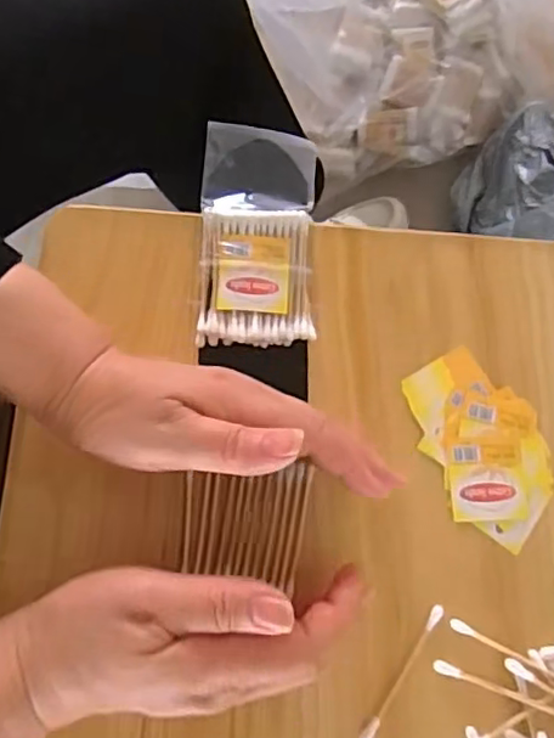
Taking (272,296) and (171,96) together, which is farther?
(171,96)

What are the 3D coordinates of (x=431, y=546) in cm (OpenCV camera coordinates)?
(8.1, 8.7, 39.1)

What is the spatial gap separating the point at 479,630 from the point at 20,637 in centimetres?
22.2

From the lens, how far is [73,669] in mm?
302

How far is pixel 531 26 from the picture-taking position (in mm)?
913

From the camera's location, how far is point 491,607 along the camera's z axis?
38.8 centimetres

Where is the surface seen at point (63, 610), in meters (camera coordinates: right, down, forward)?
(-0.089, 0.095, 0.311)

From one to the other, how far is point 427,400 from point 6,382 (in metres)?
0.220

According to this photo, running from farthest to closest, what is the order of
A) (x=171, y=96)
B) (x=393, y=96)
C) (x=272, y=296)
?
(x=393, y=96) → (x=171, y=96) → (x=272, y=296)

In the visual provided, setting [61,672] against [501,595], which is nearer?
[61,672]

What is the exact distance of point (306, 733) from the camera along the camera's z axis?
38.8 cm

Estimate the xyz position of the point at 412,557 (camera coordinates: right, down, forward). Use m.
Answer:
(0.070, 0.092, 0.390)

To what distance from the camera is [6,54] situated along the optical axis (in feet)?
1.515

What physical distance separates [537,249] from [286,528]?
0.213 meters

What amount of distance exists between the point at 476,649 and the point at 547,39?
85.7 cm

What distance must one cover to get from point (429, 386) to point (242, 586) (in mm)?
155

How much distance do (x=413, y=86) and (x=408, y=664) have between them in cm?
68.3

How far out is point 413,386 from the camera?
1.305 ft

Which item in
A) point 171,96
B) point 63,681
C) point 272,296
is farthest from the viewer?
point 171,96

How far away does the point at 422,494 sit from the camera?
0.393 metres

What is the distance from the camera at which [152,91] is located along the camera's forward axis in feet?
1.661

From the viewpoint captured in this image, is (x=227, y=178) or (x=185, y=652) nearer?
(x=185, y=652)

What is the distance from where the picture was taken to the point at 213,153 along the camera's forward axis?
1.302 ft
